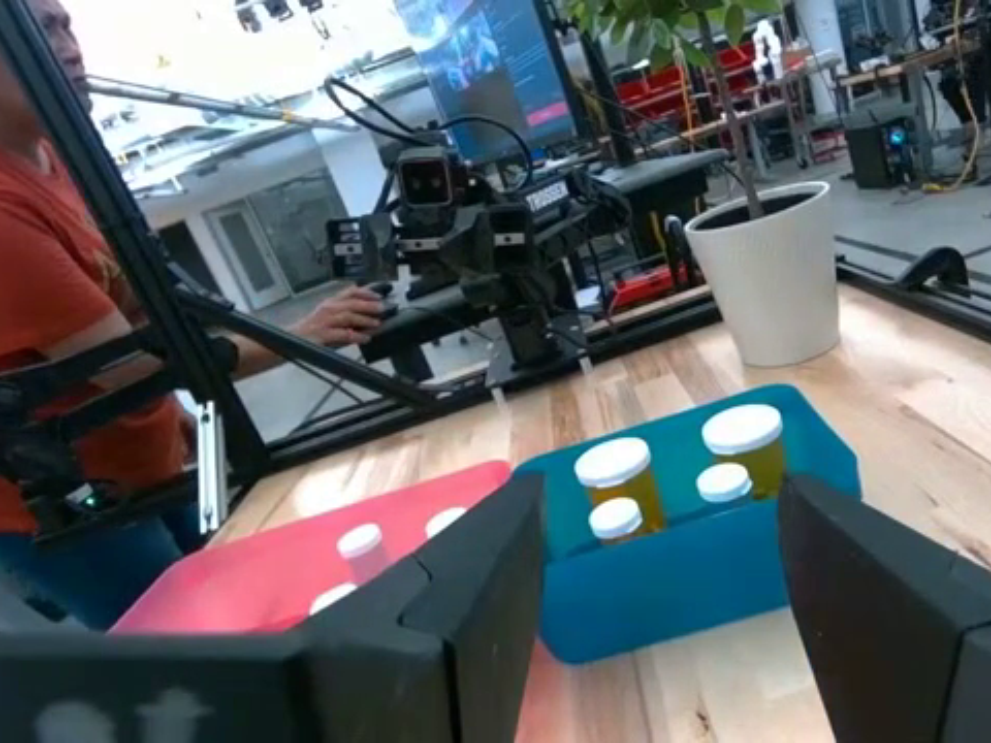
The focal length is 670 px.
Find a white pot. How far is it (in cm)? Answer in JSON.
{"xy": [766, 259], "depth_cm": 57.0}
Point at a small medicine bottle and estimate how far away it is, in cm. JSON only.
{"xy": [614, 471], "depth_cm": 38.8}
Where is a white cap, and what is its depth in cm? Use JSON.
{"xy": [742, 430], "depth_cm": 38.2}
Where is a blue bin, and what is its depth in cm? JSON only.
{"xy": [643, 591], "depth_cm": 32.6}
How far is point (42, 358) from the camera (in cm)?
78.2
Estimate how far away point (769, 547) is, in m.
0.32
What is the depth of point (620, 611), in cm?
33.1
